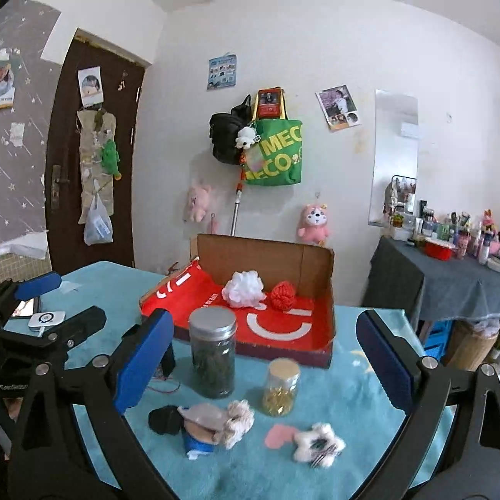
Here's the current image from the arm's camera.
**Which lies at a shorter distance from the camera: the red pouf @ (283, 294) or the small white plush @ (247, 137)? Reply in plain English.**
The red pouf @ (283, 294) and the small white plush @ (247, 137) differ in depth, and the closer of them is the red pouf.

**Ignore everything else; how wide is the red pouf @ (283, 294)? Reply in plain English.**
The red pouf @ (283, 294) measures 59 mm across.

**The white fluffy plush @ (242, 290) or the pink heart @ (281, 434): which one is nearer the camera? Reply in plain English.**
The white fluffy plush @ (242, 290) and the pink heart @ (281, 434) differ in depth, and the closer of them is the pink heart.

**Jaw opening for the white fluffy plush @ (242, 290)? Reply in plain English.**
The physical width of the white fluffy plush @ (242, 290) comes out to 91 mm.

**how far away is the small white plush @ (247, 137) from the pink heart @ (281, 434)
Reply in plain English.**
As the crow flies, the pink heart @ (281, 434) to the small white plush @ (247, 137) is 1250 mm.

